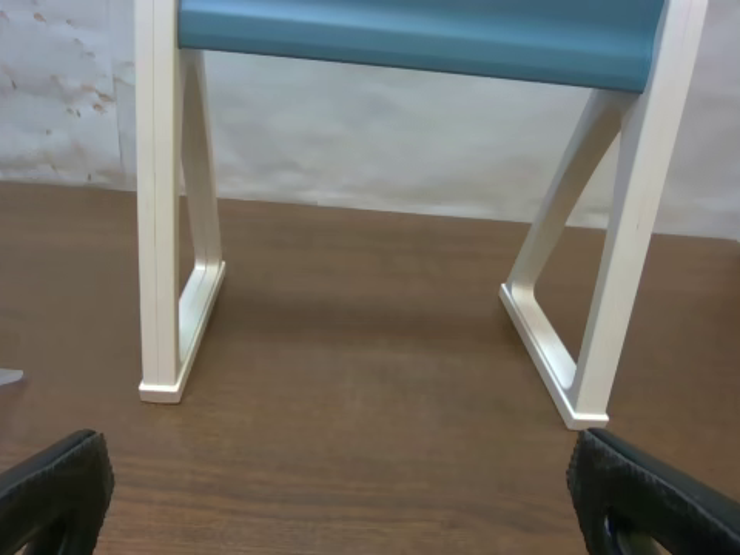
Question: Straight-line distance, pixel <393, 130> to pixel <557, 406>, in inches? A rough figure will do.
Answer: 14 inches

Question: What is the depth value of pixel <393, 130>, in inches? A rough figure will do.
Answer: 23 inches

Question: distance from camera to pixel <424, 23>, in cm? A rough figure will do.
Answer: 27 centimeters

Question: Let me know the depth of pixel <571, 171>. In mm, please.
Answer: 372 millimeters

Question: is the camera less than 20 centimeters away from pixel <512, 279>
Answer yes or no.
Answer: no

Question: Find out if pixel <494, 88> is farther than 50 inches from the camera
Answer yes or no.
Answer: no

